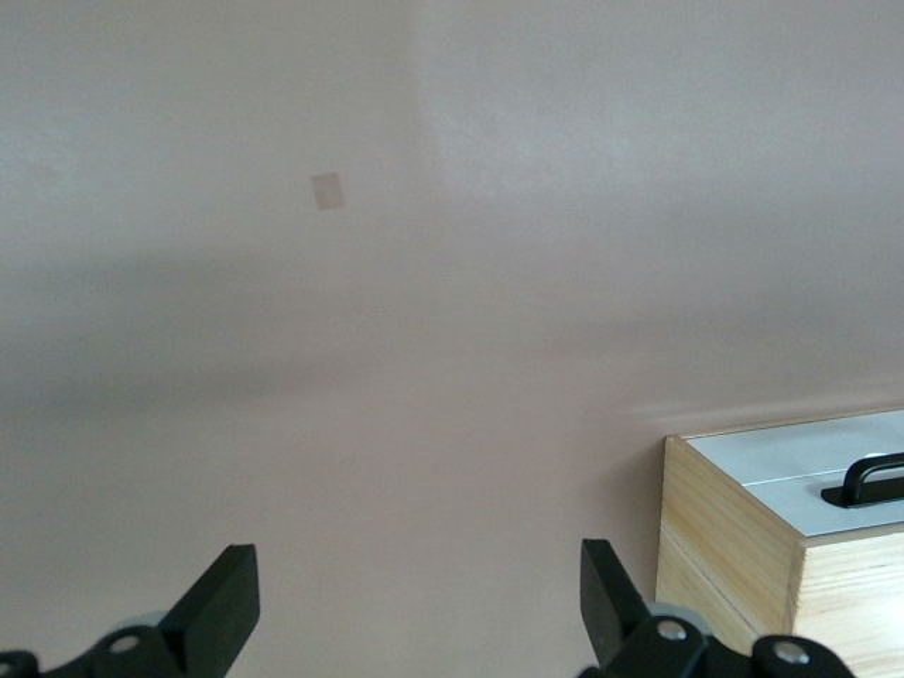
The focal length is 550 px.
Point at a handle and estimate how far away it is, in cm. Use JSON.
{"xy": [858, 493], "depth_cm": 46.6}
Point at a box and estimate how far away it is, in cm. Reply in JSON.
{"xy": [760, 557], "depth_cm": 47.0}
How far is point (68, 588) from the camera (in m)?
0.543
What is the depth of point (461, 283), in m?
0.522
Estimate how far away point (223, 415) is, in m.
0.520
